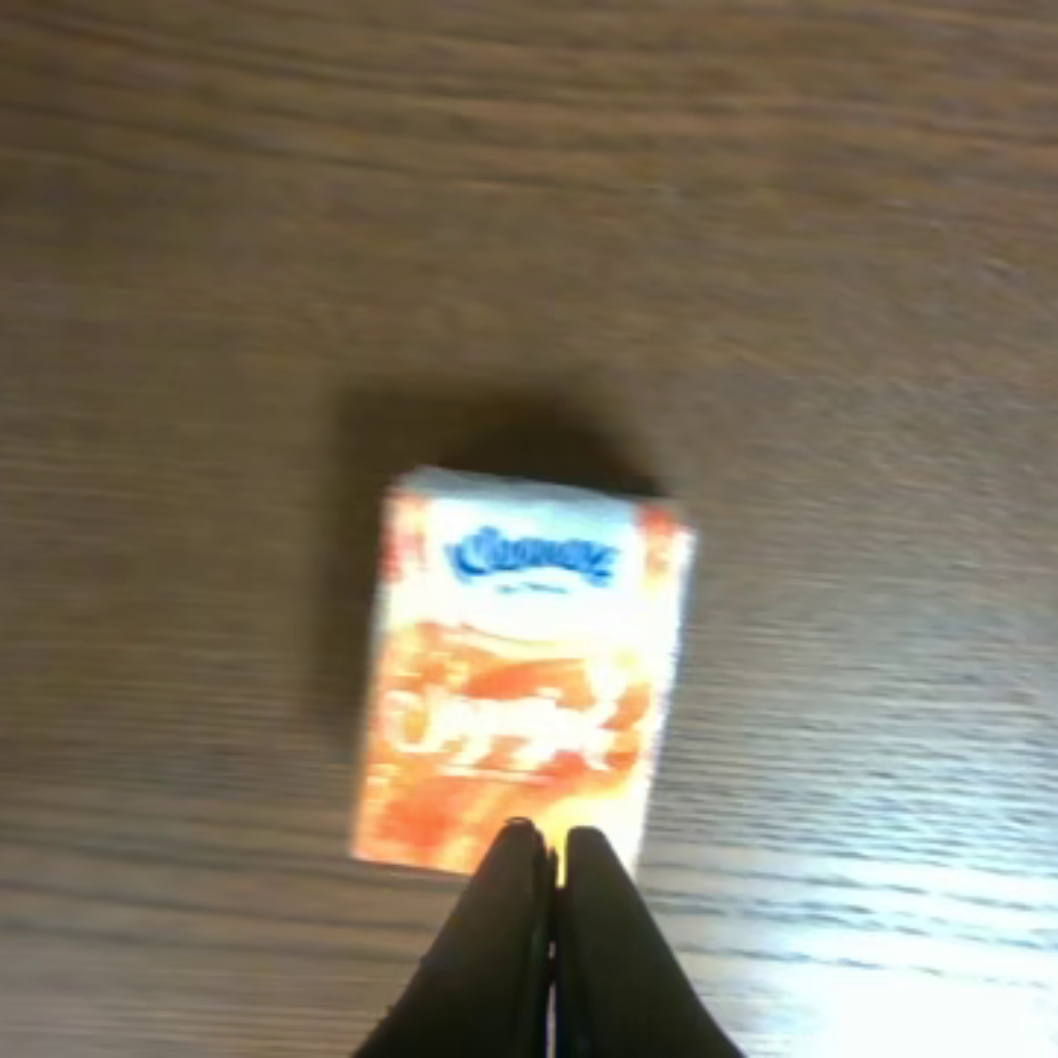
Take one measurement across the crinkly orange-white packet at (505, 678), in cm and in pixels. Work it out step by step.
True size ≈ 5.2 cm
Edge pixels: (374, 661), (665, 699)
Size in the image = sqrt((665 - 374)^2 + (699 - 661)^2) = 293 px
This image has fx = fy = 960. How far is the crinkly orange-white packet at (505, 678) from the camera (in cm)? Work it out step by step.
Distance from the camera = focal length * true size / size in the image = 960 * 5.2 / 293 = 17.0 cm
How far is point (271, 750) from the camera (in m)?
0.201
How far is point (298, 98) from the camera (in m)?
0.173
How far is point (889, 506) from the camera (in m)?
0.192
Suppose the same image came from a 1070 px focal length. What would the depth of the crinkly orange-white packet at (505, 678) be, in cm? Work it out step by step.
Distance from the camera = focal length * true size / size in the image = 1070 * 5.2 / 293 = 19.0 cm
